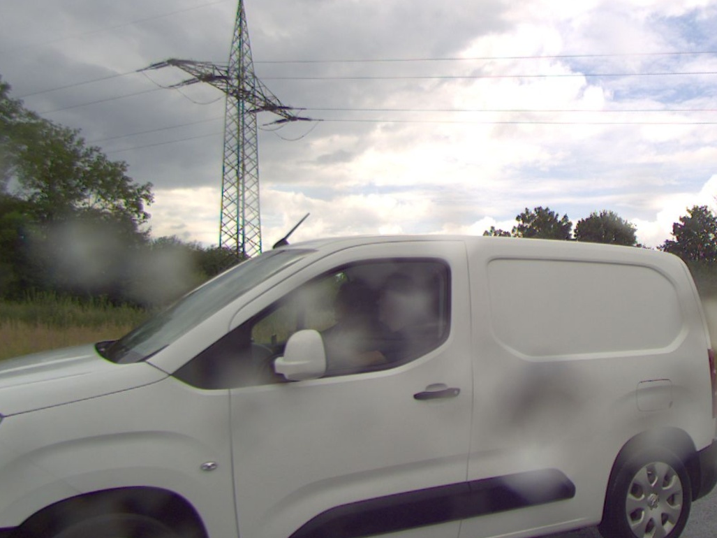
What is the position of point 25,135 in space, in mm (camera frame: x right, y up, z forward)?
(-18309, 7185, 42954)

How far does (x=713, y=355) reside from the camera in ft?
12.7

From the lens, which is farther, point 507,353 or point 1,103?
point 1,103

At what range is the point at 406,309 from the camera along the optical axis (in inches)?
129

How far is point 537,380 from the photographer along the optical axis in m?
3.40

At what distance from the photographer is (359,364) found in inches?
124

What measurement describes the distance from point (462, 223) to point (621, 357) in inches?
46.6

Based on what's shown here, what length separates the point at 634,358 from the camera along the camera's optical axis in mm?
3649

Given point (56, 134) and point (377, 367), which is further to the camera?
point (56, 134)

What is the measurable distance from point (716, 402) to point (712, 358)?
0.26m

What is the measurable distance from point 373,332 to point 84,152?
45516 mm

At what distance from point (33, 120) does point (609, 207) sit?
54.0 meters

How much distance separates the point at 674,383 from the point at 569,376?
2.47 feet

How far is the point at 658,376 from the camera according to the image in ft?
12.1

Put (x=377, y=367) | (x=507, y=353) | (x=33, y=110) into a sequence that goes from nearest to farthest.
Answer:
(x=377, y=367)
(x=507, y=353)
(x=33, y=110)

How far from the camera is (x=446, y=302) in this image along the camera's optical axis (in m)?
3.40

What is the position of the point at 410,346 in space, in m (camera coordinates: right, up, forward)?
(0.25, -0.35, 3.26)

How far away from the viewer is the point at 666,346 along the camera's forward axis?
3.79 m

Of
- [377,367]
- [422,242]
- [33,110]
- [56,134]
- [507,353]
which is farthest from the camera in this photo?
[56,134]

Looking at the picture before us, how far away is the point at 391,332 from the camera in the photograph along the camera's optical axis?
326cm

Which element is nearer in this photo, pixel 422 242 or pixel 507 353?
pixel 507 353

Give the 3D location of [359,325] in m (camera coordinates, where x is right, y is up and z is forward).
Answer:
(0.01, -0.26, 3.32)

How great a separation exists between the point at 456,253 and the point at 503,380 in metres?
0.66
